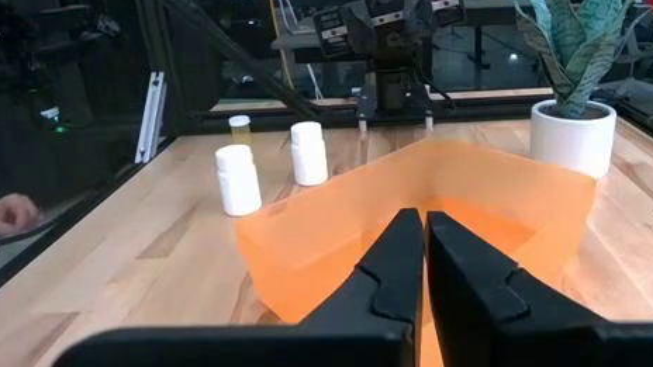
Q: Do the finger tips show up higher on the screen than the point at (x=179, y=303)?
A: yes
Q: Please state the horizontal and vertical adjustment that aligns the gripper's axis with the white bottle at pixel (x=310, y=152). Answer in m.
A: left 0.098, down 0.139
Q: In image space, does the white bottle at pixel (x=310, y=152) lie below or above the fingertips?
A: above
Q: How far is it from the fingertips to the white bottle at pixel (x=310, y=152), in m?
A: 0.441
